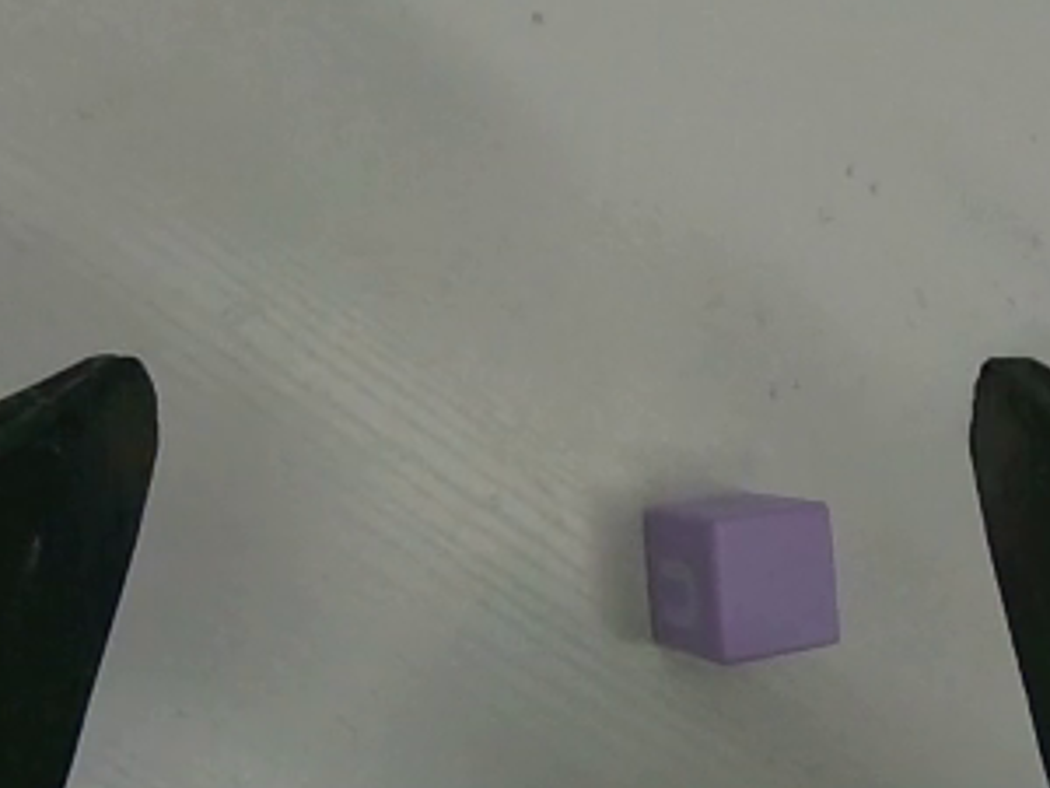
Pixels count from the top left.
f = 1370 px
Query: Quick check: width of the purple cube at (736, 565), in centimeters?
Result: About 4 cm, judging by the image.
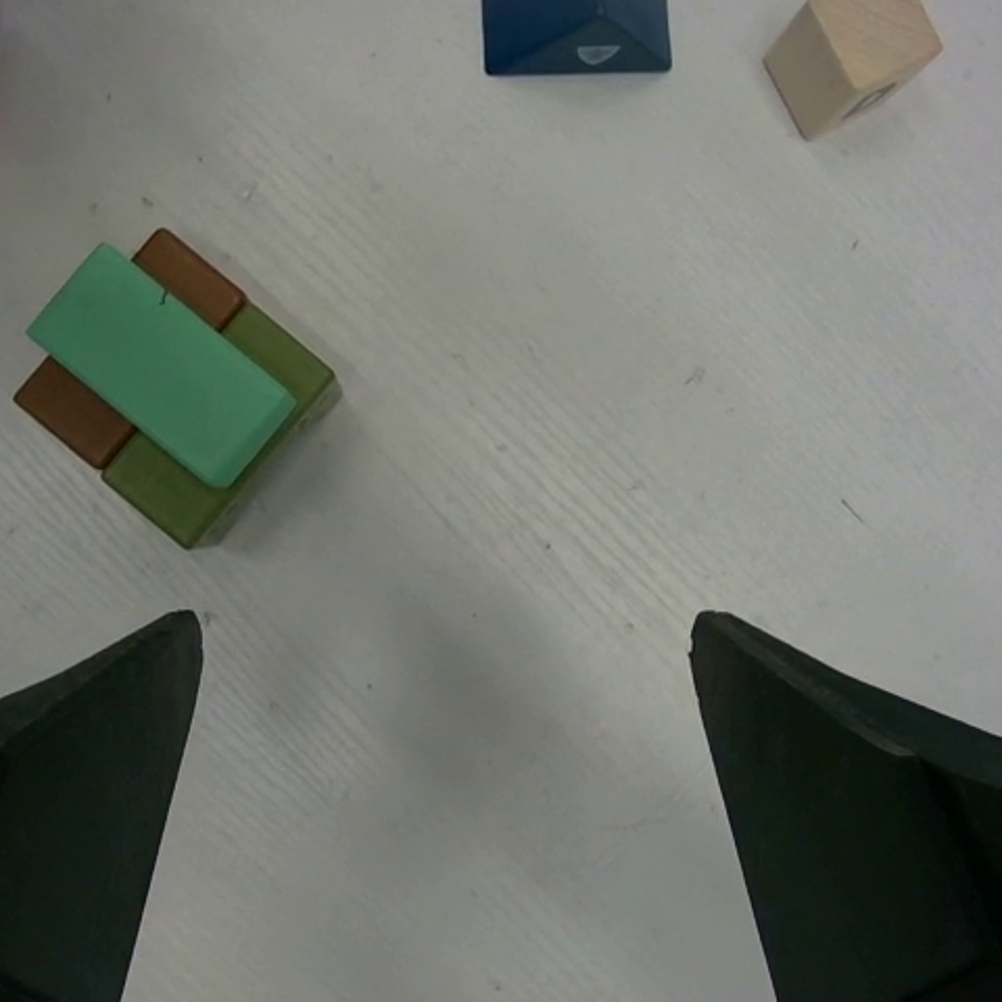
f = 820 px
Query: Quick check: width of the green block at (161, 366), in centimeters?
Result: About 3 cm, judging by the image.
